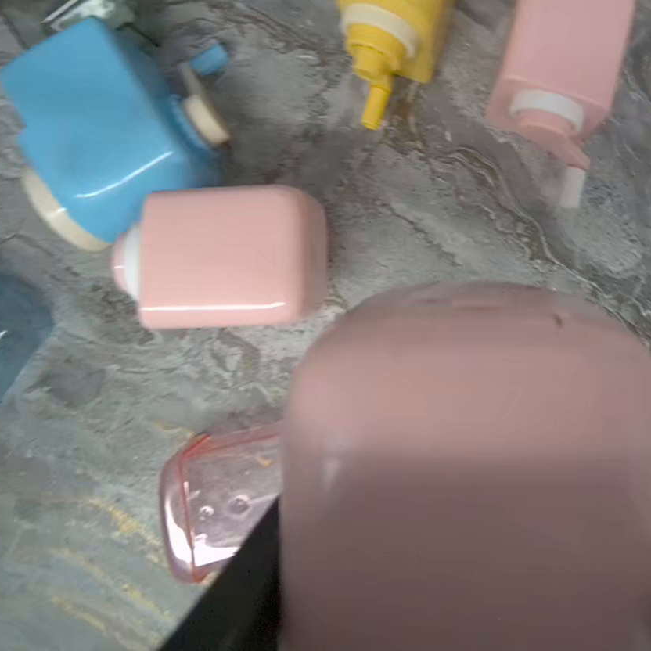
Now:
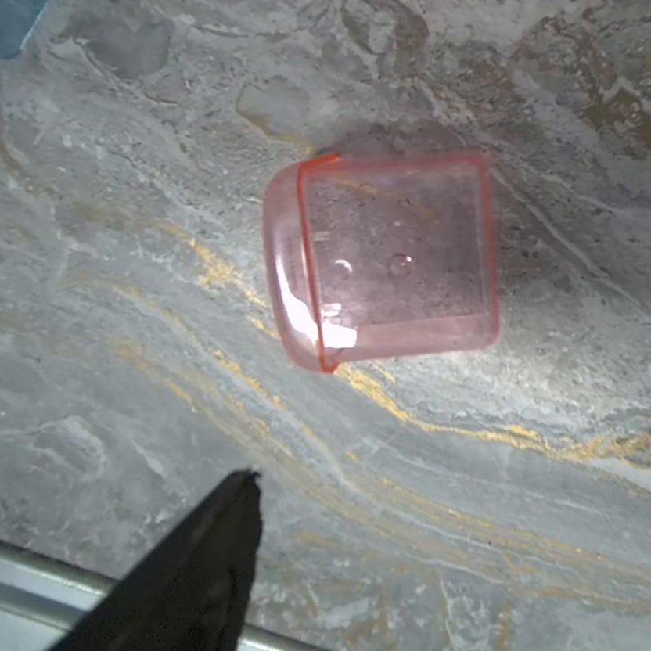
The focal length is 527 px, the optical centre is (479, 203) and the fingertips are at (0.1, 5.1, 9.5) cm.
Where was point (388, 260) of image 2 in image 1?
[236, 501]
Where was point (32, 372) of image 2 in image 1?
out of view
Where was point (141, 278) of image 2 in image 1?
[72, 541]
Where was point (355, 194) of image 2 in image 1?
[219, 459]
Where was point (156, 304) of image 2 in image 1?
[82, 558]
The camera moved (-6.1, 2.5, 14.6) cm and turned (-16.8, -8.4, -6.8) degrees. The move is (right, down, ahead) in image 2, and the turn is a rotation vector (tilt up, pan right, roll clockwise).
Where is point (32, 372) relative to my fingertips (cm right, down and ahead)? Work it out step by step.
Match in image 1: out of view, so can't triangulate
Estimated depth: about 17.3 cm
Right of the camera: about -14.7 cm
Down from the camera: about 5.2 cm
Offset = (right, down, depth) - fingertips = (-14.7, 5.2, 17.3) - (0.1, 5.1, 9.5) = (-14.8, 0.1, 7.8) cm
Would the fingertips close on that exact spot? no
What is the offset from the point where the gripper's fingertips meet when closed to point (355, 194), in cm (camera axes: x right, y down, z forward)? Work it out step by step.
Match in image 1: (219, 459)
Lens distortion: small, but non-square pixels can throw off triangulation
Estimated depth: about 16.3 cm
Right of the camera = (x - centre x) * depth / focal length = (355 - 479) * 16.3 / 527 = -3.8 cm
Down from the camera = (y - centre y) * depth / focal length = (194 - 203) * 16.3 / 527 = -0.3 cm
Offset = (right, down, depth) - fingertips = (-3.8, -0.3, 16.3) - (0.1, 5.1, 9.5) = (-3.9, -5.4, 6.8) cm
Would the fingertips close on that exact spot? no
